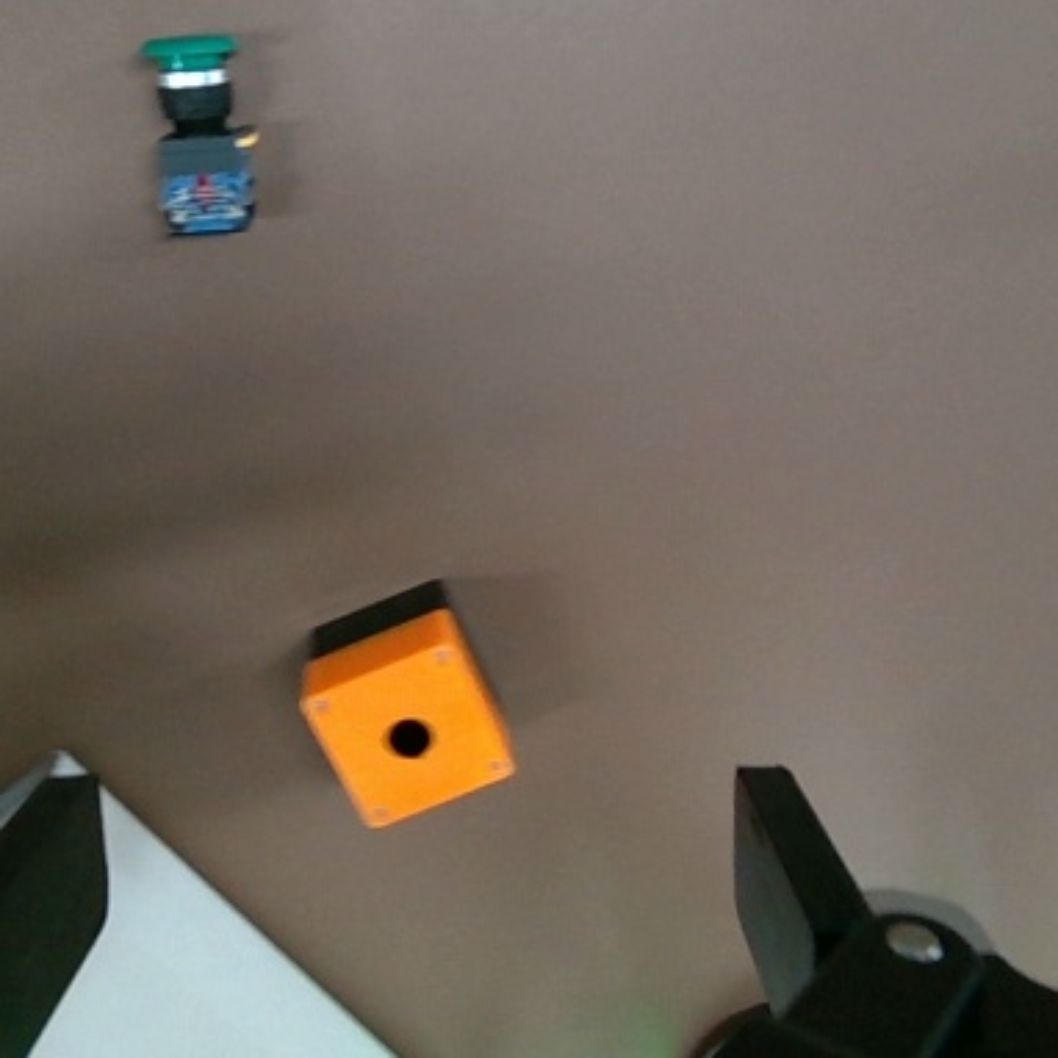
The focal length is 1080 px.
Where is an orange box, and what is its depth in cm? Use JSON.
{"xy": [394, 696], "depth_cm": 47.9}
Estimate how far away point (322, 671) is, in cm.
49.2
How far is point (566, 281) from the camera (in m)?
0.491
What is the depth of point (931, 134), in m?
0.485
